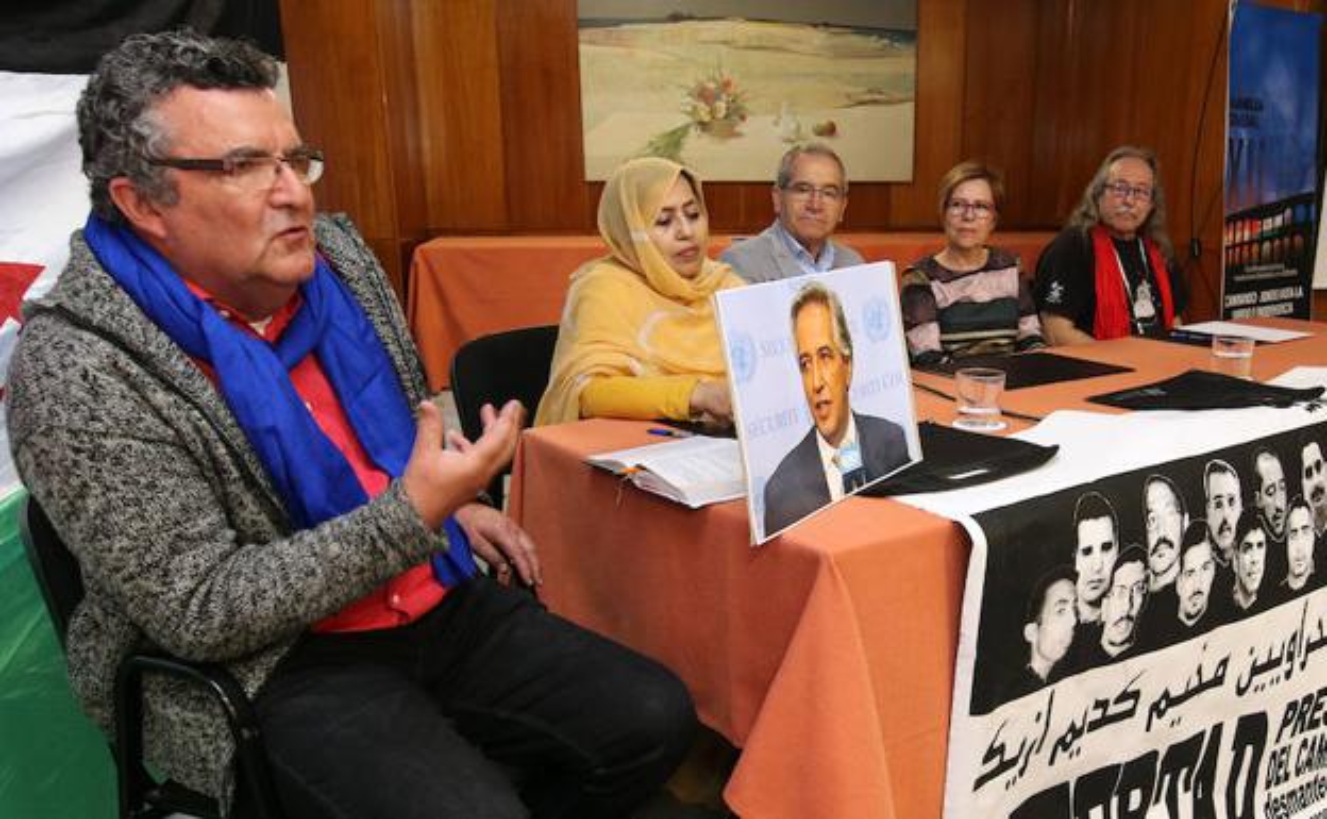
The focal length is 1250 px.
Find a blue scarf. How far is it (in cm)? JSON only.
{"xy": [275, 390], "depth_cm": 128.8}
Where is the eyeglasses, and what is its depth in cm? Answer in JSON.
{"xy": [254, 166], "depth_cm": 126.5}
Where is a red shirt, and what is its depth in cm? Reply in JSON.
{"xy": [373, 481], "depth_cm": 142.5}
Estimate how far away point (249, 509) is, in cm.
126.7
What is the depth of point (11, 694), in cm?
162.4
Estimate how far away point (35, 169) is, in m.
2.009
